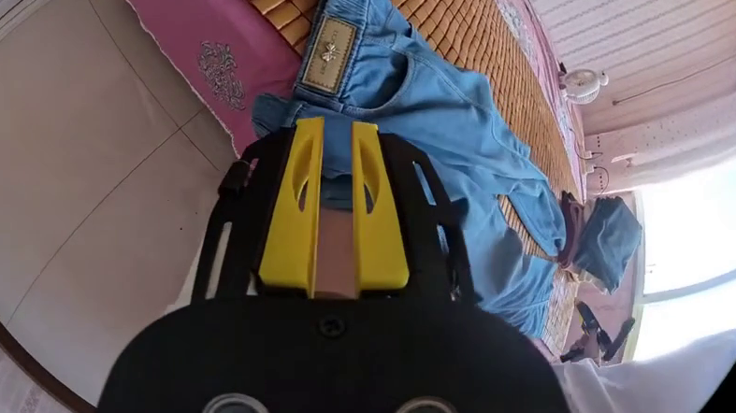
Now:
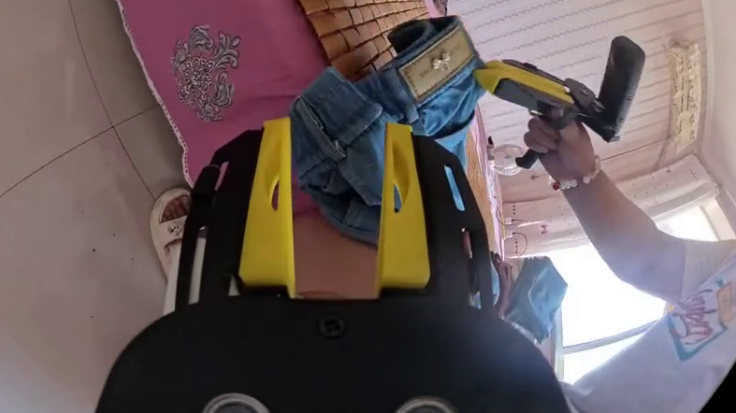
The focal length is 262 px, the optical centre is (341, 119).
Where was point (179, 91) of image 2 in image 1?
[212, 91]
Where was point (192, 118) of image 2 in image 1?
[227, 110]
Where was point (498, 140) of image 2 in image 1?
[571, 66]
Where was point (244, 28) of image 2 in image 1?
[227, 37]
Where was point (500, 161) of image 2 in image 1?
[573, 89]
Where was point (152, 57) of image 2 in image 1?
[187, 69]
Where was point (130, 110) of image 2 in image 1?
[190, 112]
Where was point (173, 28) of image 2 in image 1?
[190, 46]
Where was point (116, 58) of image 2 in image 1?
[168, 73]
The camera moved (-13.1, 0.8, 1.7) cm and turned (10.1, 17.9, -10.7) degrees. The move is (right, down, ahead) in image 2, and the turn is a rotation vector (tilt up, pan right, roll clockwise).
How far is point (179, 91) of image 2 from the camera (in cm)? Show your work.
Match in image 1: (212, 91)
Lens distortion: too large to triangulate
Depth by eye ≈ 39.2 cm
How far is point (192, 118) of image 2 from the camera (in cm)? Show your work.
Match in image 1: (227, 110)
Lens distortion: too large to triangulate
Depth by eye ≈ 40.0 cm
